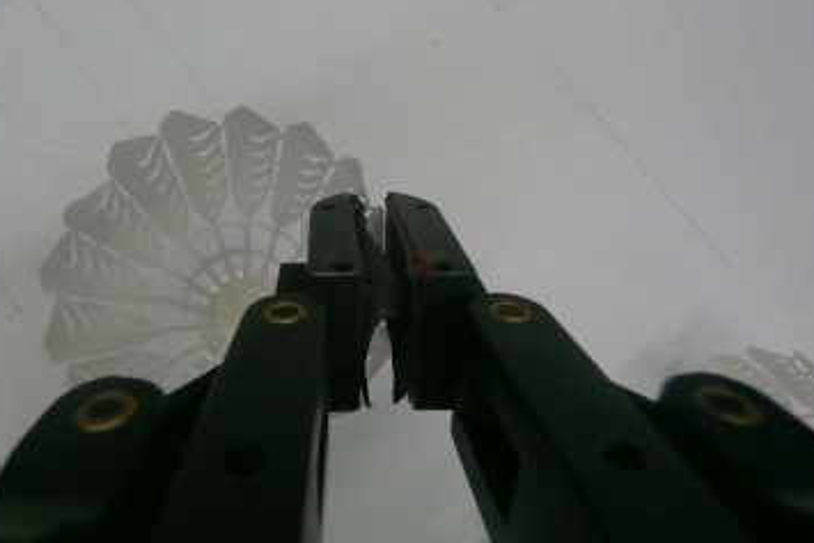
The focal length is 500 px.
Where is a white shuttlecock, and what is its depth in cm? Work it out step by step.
Pixel: (191, 248)
Opposite edges: (65, 362), (278, 129)
Apparent size = sqrt((278 - 65)^2 + (362 - 129)^2) = 316 px
Real size ≈ 10.5 cm
Depth = focal length * real size / apparent size = 500 * 10.5 / 316 = 16.6 cm
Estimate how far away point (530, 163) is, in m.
0.188
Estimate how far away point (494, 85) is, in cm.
19.5
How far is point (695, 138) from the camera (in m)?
0.200
